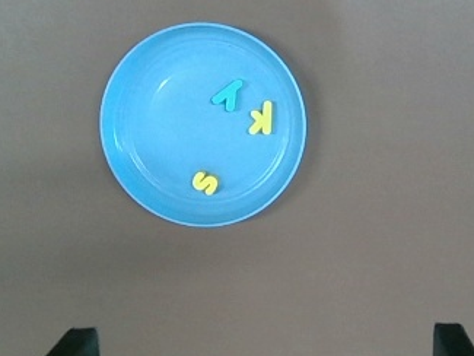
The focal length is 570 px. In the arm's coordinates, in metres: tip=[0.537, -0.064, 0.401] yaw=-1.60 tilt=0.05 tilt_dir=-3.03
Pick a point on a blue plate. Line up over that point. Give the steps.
Blue plate: at (185, 98)
Going straight down, the gripper lands at: (291, 130)
Error right in the image ≈ -0.103 m
Error up in the image ≈ 0.033 m
Image right, in the arm's axes = (cos(yaw), sin(yaw)) = (cos(-1.60), sin(-1.60)) = (-0.029, -1.000)
Image up, in the arm's axes = (-sin(yaw), cos(yaw)) = (1.000, -0.029)
Move = error right × image right + error up × image up = -0.103 × (-0.029, -1.000) + 0.033 × (1.000, -0.029) = (0.036, 0.102) m
New position = tip + move = (0.537, -0.064) + (0.036, 0.102) = (0.573, 0.038) m
Length of the move = √(0.036² + 0.102²) = 0.108 m
Already lined up (within 0.02 m)? 0.108 ≥ 0.02, so no
